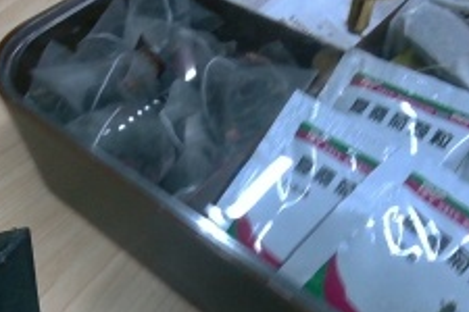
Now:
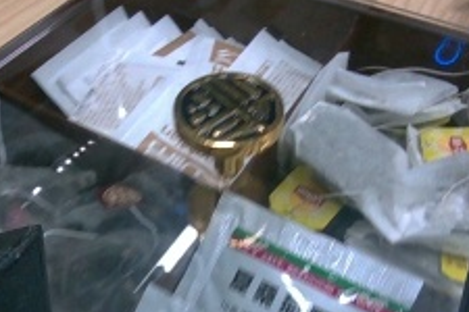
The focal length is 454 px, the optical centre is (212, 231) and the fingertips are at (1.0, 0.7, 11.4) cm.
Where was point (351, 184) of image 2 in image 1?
[447, 59]
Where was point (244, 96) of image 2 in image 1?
out of view
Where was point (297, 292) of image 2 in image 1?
[403, 112]
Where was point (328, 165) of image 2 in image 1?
[429, 44]
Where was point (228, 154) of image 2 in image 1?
out of view
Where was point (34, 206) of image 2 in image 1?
[198, 46]
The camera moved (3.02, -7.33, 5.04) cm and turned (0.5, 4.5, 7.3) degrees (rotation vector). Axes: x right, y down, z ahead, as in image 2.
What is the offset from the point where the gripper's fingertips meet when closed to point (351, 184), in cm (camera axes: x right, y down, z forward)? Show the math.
In image 1: (447, 59)
Lens distortion: small
Corrected for the turn = (447, 59) rotated by (-0.5, -4.5, -7.3) degrees = (381, 44)
Parallax in y = 44 - 184 = -140 px
Pixels from centre = 44 - 231 = -187 px
Depth = (focal length * move down - pixels from centre * move ahead) / parallax = (454 * (-7.33) - (-187) * 5.04) / (-140) = (-3327.82 - (-942.48)) / (-140) = -2385.34 / (-140) = 17.0 cm
Right of the camera = (x - centre x) * depth / focal length = (351 - 212) * 17.0 / 454 = 5.2 cm
Down from the camera = (y - centre y) * depth / focal length = (184 - 231) * 17.0 / 454 = -1.8 cm
From the fingertips = (right, down, depth) - fingertips = (5.2, -1.8, 17.0) - (1.0, 0.7, 11.4) = (4.2, -2.5, 5.6) cm
If I closed now, would that point be between the fingertips? no
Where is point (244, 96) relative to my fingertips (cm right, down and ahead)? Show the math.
In image 1: out of view, so can't triangulate
Estimated depth ~ 13.5 cm
Right of the camera = (x - centre x) * depth / focal length = (244 - 212) * 13.5 / 454 = 1.0 cm
Down from the camera = (y - centre y) * depth / focal length = (96 - 231) * 13.5 / 454 = -4.0 cm
From the fingertips = (right, down, depth) - fingertips = (1.0, -4.0, 13.5) - (1.0, 0.7, 11.4) = (0.0, -4.7, 2.1) cm
If I closed now, would that point be between the fingertips? no
